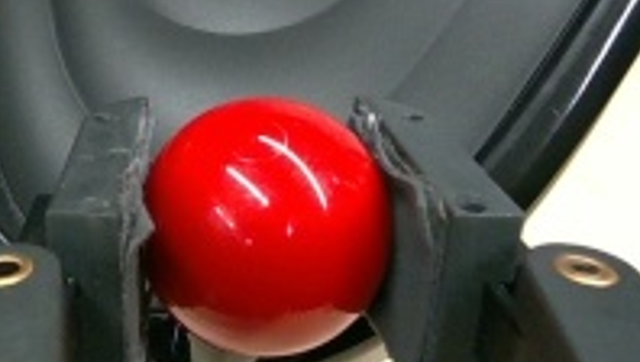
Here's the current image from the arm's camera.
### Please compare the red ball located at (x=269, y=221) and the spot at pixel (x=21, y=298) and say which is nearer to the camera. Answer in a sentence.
Of the red ball located at (x=269, y=221) and the spot at pixel (x=21, y=298), nearest the camera position is the spot at pixel (x=21, y=298).

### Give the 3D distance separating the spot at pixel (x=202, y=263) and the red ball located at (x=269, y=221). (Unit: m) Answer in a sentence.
The distance of the spot at pixel (x=202, y=263) from the red ball located at (x=269, y=221) is about 0.010m.

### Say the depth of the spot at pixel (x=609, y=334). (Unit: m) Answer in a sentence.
Relative to the camera, the spot at pixel (x=609, y=334) sits at a depth of 0.068m.

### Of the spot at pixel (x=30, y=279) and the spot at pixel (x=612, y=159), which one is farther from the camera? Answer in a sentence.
Of the spot at pixel (x=612, y=159) and the spot at pixel (x=30, y=279), the one farther from the camera is the spot at pixel (x=612, y=159).

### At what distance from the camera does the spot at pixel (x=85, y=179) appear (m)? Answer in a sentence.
The camera is separated from the spot at pixel (x=85, y=179) by 0.080m.

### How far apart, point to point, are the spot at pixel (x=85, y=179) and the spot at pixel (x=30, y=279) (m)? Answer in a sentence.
A string stretched from the spot at pixel (x=85, y=179) to the spot at pixel (x=30, y=279) would measure 0.017m.

